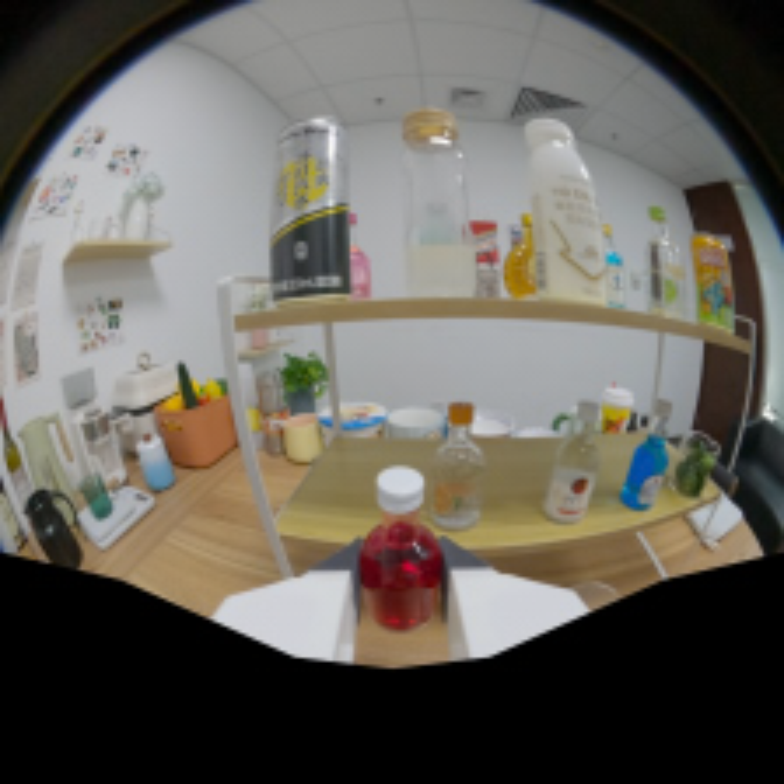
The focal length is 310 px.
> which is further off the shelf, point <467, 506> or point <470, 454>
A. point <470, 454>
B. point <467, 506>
A
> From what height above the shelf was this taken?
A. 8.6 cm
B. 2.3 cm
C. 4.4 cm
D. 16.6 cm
D
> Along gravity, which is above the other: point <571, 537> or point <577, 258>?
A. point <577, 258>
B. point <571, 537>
A
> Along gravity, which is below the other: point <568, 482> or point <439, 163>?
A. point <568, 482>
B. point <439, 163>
A
